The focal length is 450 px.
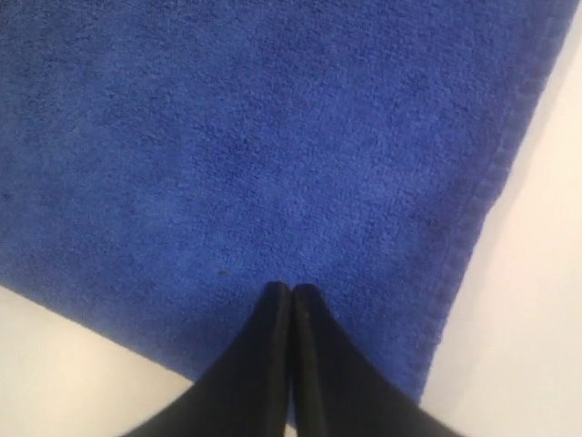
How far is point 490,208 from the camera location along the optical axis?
12.0 cm

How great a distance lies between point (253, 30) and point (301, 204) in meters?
0.05

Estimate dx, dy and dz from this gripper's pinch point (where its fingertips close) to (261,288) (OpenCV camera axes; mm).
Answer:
(-8, -5, 13)

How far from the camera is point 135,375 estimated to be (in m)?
0.15

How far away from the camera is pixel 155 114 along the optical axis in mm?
140

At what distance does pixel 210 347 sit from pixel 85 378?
2.20 inches

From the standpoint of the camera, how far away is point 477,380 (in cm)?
12.7

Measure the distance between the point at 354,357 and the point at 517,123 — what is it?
0.08 metres

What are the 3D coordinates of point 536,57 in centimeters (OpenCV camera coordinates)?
(6.3, -3.6, 11.5)

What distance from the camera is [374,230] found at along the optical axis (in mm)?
126

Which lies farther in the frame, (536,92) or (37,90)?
(37,90)

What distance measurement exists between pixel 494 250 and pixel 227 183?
78 millimetres

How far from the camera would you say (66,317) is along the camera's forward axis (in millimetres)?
151

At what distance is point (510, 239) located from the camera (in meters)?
0.12

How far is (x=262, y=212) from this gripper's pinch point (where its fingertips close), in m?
0.03

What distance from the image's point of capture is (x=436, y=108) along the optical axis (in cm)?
12.2

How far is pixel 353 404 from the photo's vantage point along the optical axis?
67 mm

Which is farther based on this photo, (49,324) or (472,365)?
(49,324)

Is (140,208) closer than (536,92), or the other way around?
(536,92)

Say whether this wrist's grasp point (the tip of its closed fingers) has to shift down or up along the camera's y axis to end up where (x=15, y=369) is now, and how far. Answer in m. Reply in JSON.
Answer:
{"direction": "down", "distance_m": 0.031}

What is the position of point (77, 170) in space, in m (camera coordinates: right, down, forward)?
(-0.068, -0.009, 0.145)

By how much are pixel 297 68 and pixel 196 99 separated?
0.03 m

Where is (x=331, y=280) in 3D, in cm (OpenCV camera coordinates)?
(1.2, 2.4, 12.8)

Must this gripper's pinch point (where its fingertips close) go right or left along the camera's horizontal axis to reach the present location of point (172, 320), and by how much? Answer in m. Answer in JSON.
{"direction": "left", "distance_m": 0.036}

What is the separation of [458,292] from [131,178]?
104 millimetres
